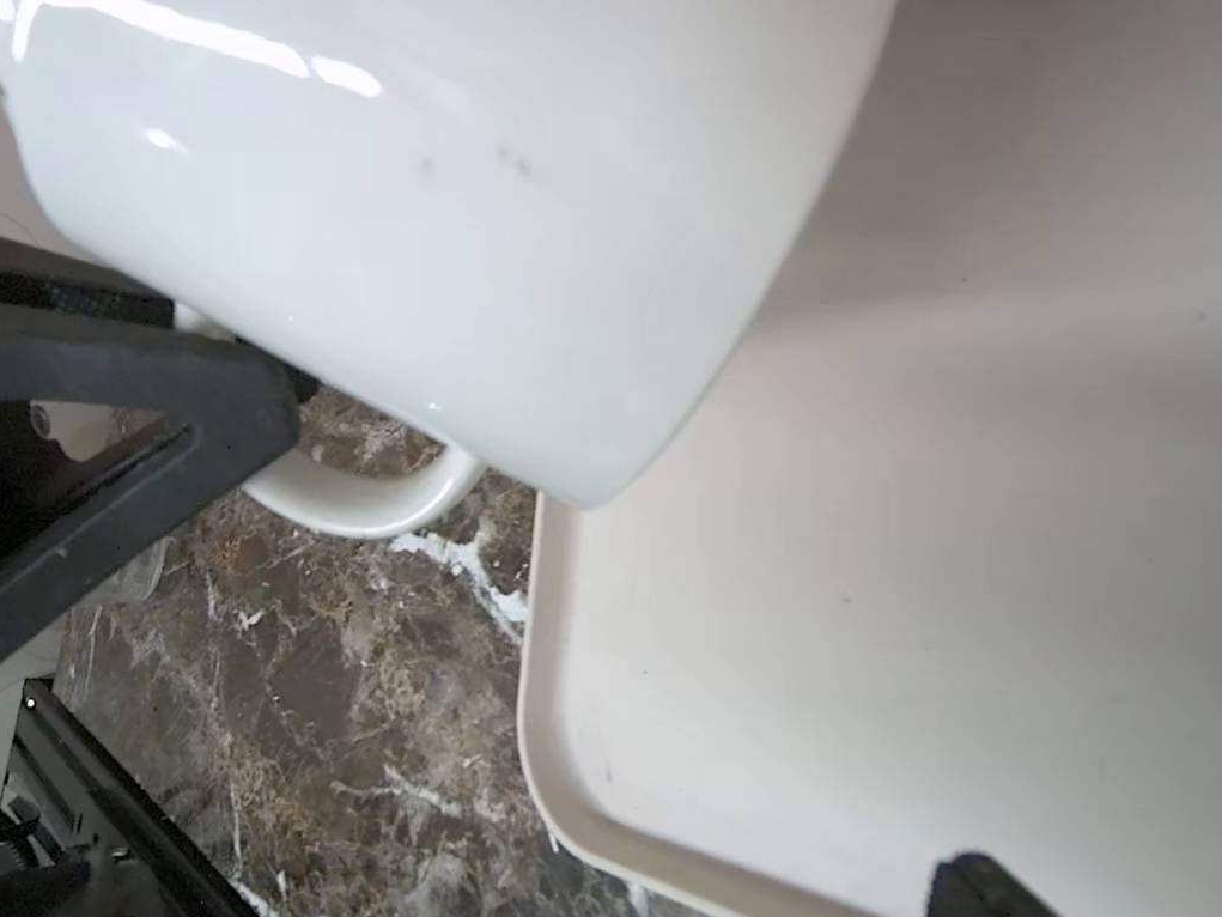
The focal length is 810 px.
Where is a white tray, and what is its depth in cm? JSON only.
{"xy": [1154, 552], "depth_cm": 15.0}
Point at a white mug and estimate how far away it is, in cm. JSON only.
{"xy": [444, 13], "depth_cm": 7.6}
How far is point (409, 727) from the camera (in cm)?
30.0
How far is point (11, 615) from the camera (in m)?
0.13
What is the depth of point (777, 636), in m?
0.20
